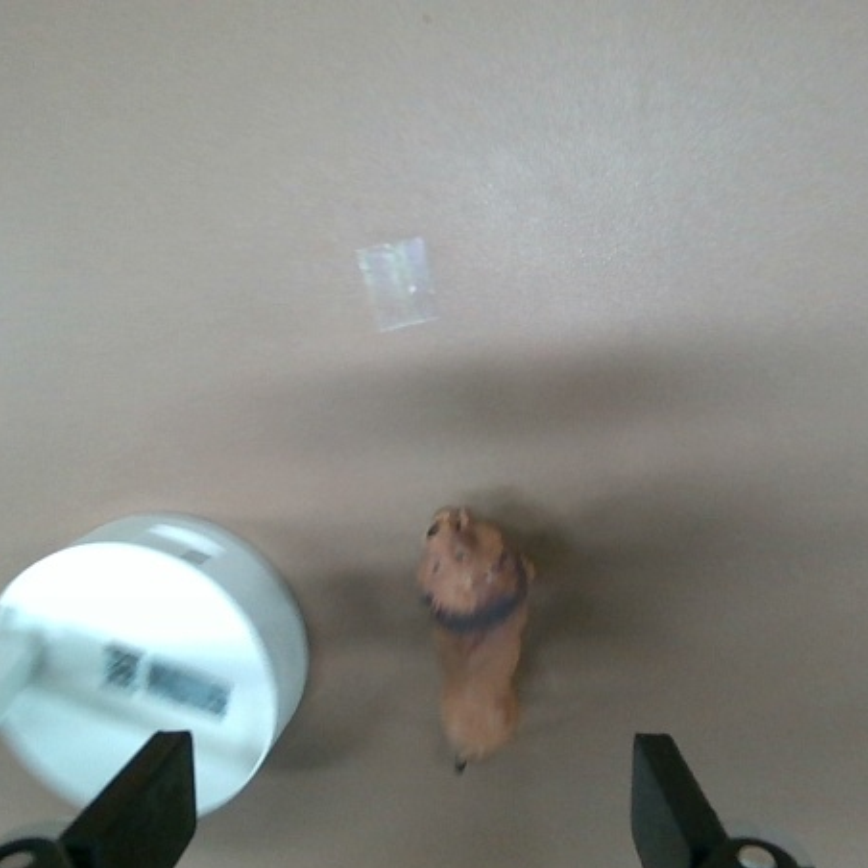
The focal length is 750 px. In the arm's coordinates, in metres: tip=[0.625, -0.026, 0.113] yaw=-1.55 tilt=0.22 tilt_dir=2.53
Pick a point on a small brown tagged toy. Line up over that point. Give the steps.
Small brown tagged toy: at (471, 577)
Where the gripper would land: (452, 630)
Gap right in the image: about 0.005 m
Gap up in the image: about 0.018 m
Image right, in the arm's axes = (cos(yaw), sin(yaw)) = (cos(-1.55), sin(-1.55)) = (0.021, -1.000)
Image up, in the arm's axes = (-sin(yaw), cos(yaw)) = (1.000, 0.021)
Move = gap right * image right + gap up * image up = 0.005 * (0.021, -1.000) + 0.018 * (1.000, 0.021) = (0.018, -0.005) m
New position = tip + move = (0.625, -0.026) + (0.018, -0.005) = (0.643, -0.031) m
Length of the move = sqrt(0.018^2 + (-0.005)^2) = 0.019 m
Lined up already (within 0.02 m)? 0.019 < 0.02, so yes
